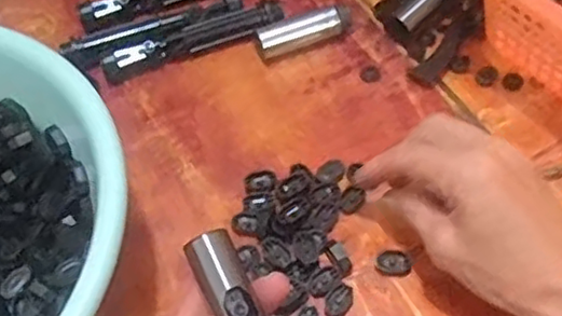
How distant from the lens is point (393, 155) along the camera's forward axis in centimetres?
40.1

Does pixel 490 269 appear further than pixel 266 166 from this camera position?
No

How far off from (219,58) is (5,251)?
0.214 meters

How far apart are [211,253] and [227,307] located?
0.029 meters

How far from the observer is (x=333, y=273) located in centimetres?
41.9

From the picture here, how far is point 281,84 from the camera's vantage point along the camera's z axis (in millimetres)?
516

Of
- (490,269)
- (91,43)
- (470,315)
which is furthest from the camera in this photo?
(91,43)

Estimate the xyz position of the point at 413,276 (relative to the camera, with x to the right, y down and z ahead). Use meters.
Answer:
(0.081, 0.073, 0.421)

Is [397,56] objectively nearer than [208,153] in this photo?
No

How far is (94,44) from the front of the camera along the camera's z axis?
1.693ft

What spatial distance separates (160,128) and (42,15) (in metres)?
0.159

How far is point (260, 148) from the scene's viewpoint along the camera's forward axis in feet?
1.580

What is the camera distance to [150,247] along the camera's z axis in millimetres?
434

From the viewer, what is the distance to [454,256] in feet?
1.198

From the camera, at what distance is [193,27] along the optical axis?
52.6cm

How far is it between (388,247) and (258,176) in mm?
99

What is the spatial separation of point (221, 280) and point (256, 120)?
0.174 m

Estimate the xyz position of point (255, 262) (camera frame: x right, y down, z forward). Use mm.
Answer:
(-16, 65, 423)

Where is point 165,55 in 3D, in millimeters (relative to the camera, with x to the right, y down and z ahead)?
(-87, -77, 522)

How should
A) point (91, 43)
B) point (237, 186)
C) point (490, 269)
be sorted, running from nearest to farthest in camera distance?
point (490, 269) → point (237, 186) → point (91, 43)

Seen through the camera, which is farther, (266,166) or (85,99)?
(266,166)

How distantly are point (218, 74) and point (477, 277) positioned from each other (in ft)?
0.823

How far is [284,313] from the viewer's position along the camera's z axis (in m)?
0.402
